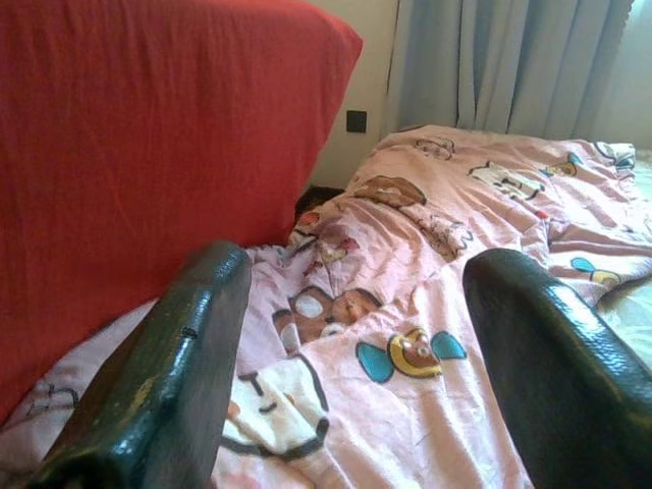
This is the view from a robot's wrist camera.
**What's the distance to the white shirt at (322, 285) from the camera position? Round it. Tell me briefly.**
The camera can't see the white shirt from here.

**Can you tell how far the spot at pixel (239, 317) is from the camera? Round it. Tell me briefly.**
It's roughly 10 cm from the lens.

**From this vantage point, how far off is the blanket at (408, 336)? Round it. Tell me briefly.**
Estimated at 51 cm.

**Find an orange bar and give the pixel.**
I can't tell, because I don't see any orange bar.

